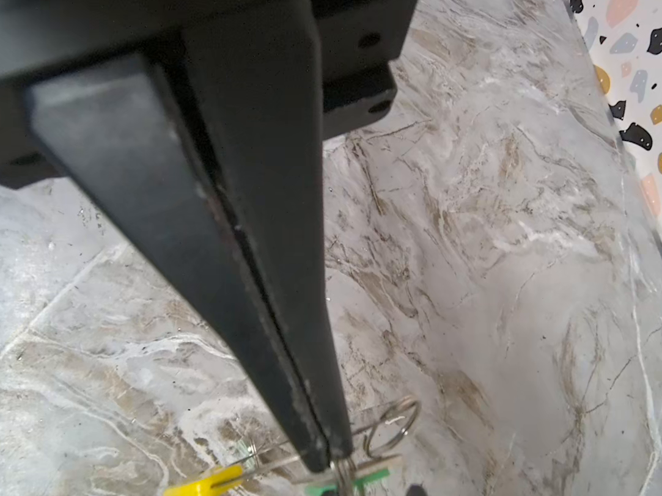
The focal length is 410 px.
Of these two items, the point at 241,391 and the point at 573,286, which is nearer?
the point at 241,391

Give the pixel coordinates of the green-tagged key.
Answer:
(377,475)

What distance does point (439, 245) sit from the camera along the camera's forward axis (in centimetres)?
40.7

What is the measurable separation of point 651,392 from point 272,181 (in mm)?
509

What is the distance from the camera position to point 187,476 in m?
0.289

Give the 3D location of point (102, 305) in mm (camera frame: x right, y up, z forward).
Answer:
(-165, -41, 320)

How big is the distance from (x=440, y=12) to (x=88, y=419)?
1.845ft

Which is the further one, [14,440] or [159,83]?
[14,440]

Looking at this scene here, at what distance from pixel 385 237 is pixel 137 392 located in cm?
23.7

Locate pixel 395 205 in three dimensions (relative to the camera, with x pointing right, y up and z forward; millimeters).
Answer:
(67, 39, 413)

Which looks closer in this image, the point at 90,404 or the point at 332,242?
the point at 90,404

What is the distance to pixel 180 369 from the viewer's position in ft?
1.028

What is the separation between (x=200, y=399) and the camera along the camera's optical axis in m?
0.308

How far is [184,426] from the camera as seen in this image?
30.0 cm

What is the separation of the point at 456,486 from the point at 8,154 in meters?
0.354

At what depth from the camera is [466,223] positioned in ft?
1.394

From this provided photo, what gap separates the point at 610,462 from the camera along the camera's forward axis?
359 mm

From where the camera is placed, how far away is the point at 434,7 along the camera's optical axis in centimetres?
54.5
